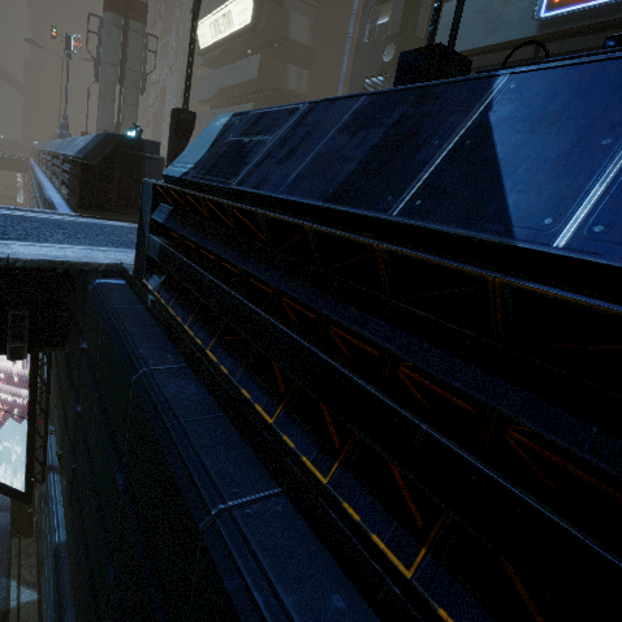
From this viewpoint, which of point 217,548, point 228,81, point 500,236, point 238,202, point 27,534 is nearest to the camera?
point 500,236

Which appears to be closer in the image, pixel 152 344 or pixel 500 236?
pixel 500 236

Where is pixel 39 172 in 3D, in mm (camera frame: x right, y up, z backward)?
(-17237, 8810, -25341)

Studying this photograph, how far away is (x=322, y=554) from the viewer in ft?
6.11

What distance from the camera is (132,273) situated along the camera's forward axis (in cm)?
507

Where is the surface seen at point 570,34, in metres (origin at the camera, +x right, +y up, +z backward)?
(6.10, 6.53, -9.58)

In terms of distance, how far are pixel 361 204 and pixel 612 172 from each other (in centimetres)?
92

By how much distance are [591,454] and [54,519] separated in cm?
1079

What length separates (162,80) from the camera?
52.5m

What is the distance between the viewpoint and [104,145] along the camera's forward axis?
1003 cm

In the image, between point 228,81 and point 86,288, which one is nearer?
point 86,288

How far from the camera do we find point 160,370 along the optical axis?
318 centimetres

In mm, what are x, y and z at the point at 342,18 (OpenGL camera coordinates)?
(2165, 20273, -27625)

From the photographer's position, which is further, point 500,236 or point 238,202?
point 238,202

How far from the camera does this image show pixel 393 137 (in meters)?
2.05

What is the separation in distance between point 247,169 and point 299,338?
58.5 inches

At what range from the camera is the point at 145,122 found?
196ft

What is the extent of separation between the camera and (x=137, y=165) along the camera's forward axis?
409 inches

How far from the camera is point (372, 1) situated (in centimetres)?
1650

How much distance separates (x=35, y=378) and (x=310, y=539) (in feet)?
33.7

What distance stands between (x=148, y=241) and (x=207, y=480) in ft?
10.0

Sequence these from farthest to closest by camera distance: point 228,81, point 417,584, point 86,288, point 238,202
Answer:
1. point 228,81
2. point 86,288
3. point 238,202
4. point 417,584

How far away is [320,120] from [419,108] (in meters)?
0.85
